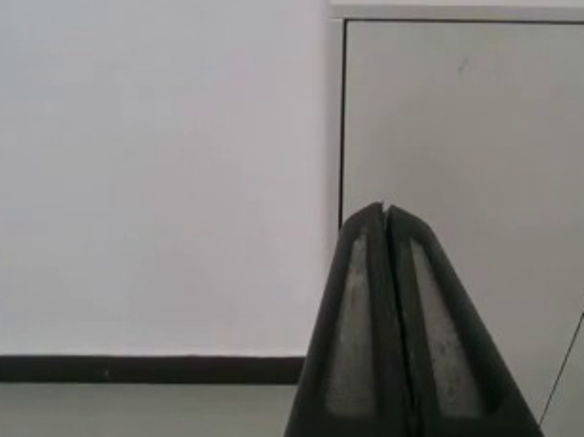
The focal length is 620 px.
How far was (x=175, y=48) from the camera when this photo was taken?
0.711 metres

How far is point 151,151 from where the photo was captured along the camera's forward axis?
79.1 cm

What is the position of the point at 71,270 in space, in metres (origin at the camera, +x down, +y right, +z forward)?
(0.077, -0.315, 0.916)

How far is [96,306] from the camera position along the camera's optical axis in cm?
95.8

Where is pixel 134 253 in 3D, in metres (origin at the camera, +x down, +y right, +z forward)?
(0.051, -0.220, 0.892)

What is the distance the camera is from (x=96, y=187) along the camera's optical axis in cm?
82.7

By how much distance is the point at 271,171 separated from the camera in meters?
0.799

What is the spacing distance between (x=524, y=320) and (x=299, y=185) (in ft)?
1.128

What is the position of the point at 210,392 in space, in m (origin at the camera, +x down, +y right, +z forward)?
(0.291, -0.135, 1.037)

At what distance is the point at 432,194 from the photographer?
0.482m

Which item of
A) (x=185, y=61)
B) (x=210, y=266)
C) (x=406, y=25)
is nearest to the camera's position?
(x=406, y=25)

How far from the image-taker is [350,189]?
18.75 inches

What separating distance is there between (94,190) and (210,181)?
0.153 m

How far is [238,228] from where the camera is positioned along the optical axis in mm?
858

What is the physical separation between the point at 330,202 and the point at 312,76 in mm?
276

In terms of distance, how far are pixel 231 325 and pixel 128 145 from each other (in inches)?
13.19

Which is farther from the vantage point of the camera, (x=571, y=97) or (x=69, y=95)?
(x=69, y=95)

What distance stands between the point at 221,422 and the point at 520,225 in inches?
25.91

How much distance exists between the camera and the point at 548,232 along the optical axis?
1.668ft

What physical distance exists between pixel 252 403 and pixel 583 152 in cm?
72.0

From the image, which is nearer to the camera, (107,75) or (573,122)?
(573,122)

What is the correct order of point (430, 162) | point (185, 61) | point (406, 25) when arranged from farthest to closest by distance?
point (185, 61) → point (430, 162) → point (406, 25)

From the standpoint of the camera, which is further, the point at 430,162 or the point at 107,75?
the point at 107,75
